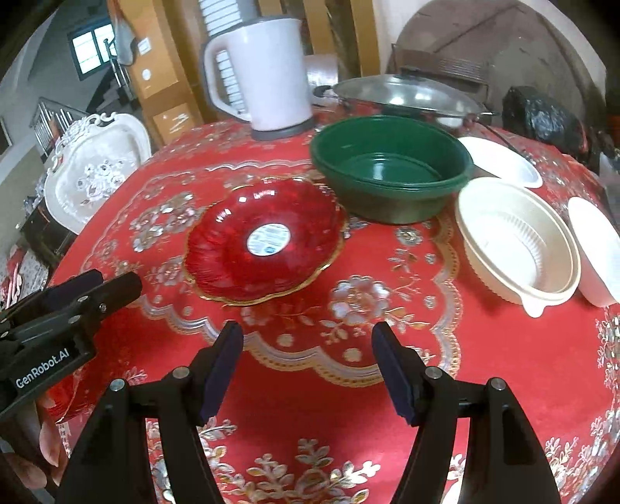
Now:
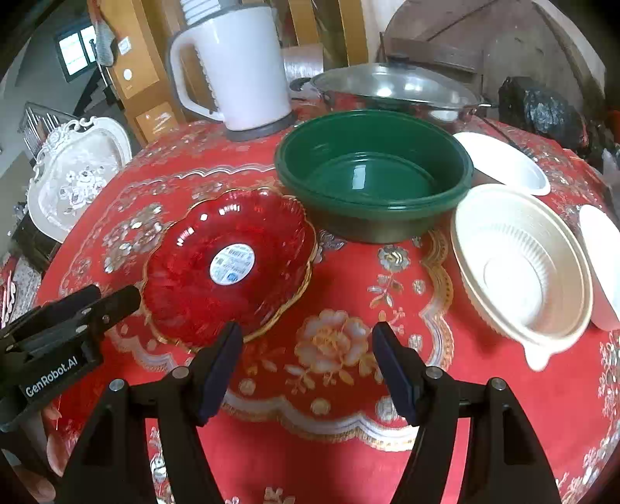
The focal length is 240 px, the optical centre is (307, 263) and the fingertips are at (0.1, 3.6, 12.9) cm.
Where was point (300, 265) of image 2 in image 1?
[330, 240]
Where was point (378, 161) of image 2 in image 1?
[394, 160]
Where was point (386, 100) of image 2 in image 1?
[399, 108]
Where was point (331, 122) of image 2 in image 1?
[353, 125]
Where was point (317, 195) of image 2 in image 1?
[348, 177]
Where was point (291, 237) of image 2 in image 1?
[323, 218]
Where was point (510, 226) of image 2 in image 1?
[507, 213]
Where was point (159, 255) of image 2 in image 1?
[200, 230]
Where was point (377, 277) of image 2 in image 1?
[396, 250]
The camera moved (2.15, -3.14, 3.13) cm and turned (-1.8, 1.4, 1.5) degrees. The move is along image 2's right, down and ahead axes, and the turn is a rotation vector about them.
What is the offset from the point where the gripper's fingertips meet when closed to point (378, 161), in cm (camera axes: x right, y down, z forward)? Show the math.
In image 1: (394, 160)
Lens distortion: too large to triangulate
Estimated depth ~ 25.3 cm
Right of the camera ~ 8.4 cm
Down from the camera ~ -12.0 cm
From the fingertips = (right, down, depth) - fingertips = (8.4, -12.0, 25.3) - (0.1, 3.6, 12.9) = (8.3, -15.6, 12.4) cm
Would the fingertips close on that exact spot? no
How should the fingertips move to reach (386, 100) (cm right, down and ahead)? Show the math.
In image 1: (399, 108)
Lens distortion: too large to triangulate
Estimated depth ~ 21.0 cm
Right of the camera ~ 8.8 cm
Down from the camera ~ -18.0 cm
From the fingertips = (right, down, depth) - fingertips = (8.8, -18.0, 21.0) - (0.1, 3.6, 12.9) = (8.7, -21.6, 8.1) cm
Would the fingertips close on that exact spot? no
